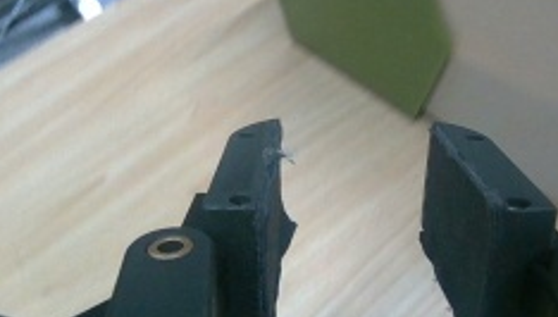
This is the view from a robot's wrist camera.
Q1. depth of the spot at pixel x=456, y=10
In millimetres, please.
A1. 197 mm

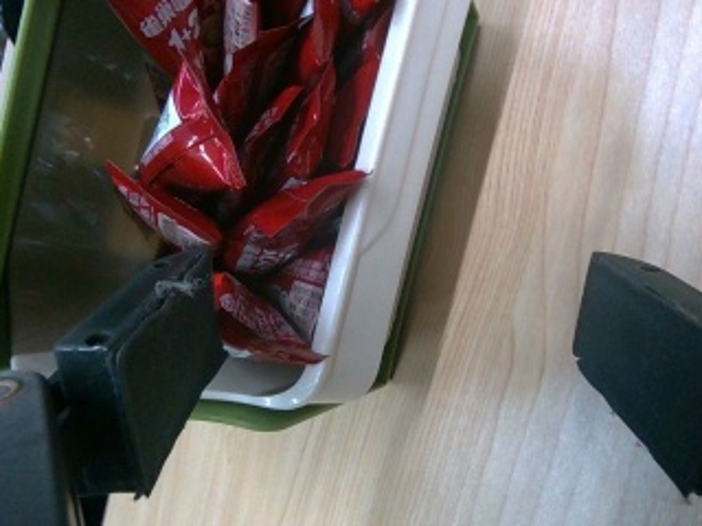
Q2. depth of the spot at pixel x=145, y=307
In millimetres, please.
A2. 73 mm

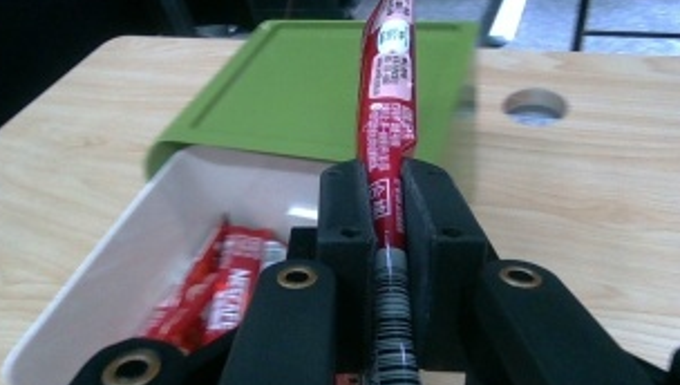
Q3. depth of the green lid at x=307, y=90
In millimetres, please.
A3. 255 mm

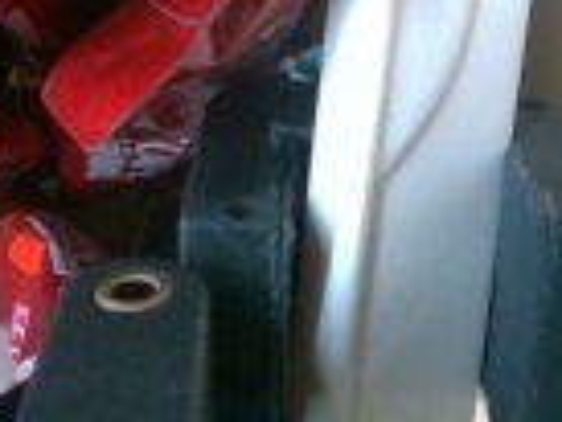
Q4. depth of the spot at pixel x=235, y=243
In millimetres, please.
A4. 76 mm

